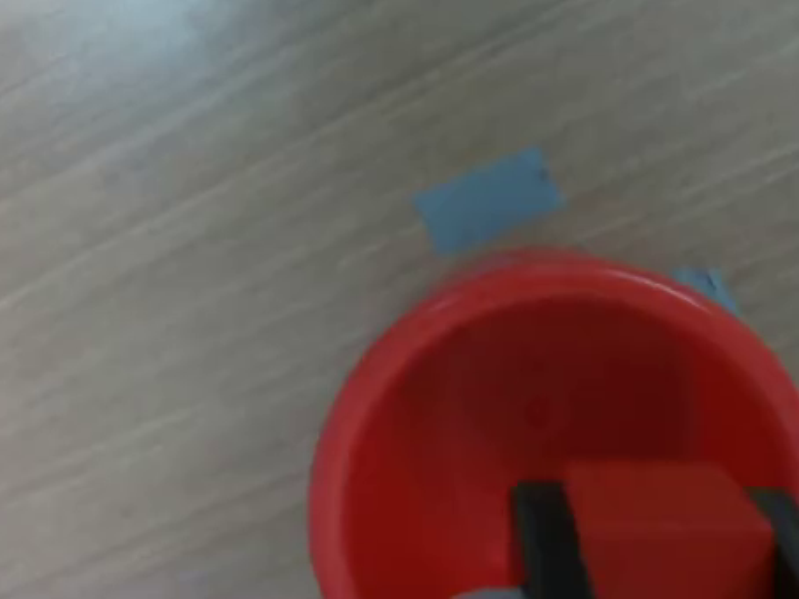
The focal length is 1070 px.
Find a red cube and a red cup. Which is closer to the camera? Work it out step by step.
Red cube: at (653, 529), depth ≈ 13.5 cm
Red cup: at (565, 430), depth ≈ 26.4 cm
Comparison: 13.5 < 26.4
Answer: red cube
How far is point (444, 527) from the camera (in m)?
0.249
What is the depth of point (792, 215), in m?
0.266
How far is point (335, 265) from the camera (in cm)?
27.0
